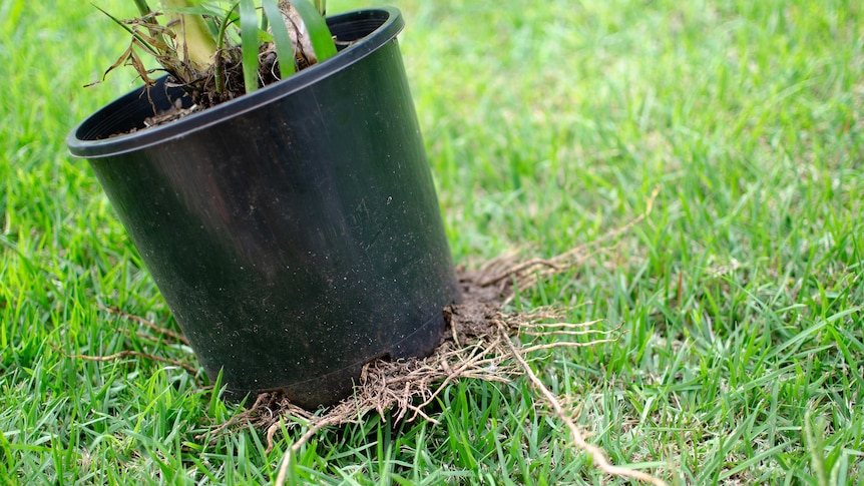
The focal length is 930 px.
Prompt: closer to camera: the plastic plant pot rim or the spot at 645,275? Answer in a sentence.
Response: Of the plastic plant pot rim and the spot at 645,275, the shallower in depth is the plastic plant pot rim.

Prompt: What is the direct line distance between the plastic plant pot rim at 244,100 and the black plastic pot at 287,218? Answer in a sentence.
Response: The Euclidean distance from the plastic plant pot rim at 244,100 to the black plastic pot at 287,218 measures 86mm.

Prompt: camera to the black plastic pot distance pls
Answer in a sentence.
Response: The camera is separated from the black plastic pot by 631mm.

